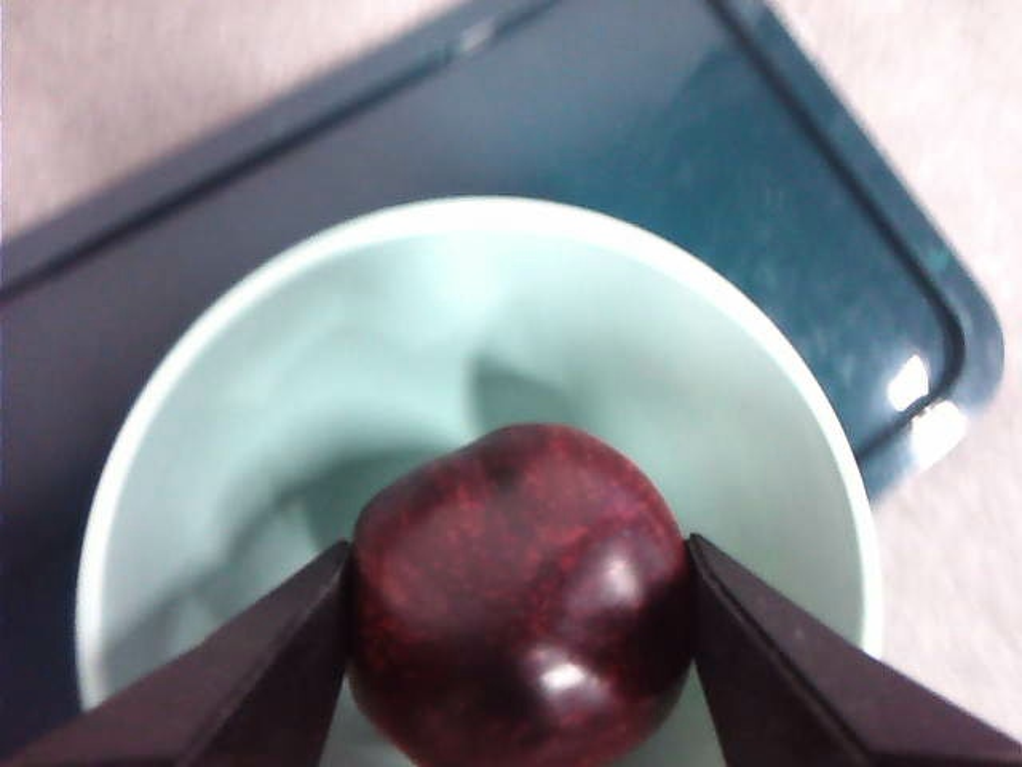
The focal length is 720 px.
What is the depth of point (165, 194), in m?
0.164
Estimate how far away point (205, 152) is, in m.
0.168
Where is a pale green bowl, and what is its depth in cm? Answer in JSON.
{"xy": [423, 326], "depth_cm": 14.5}
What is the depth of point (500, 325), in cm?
14.9
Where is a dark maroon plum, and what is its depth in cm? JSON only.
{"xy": [522, 590], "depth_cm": 9.4}
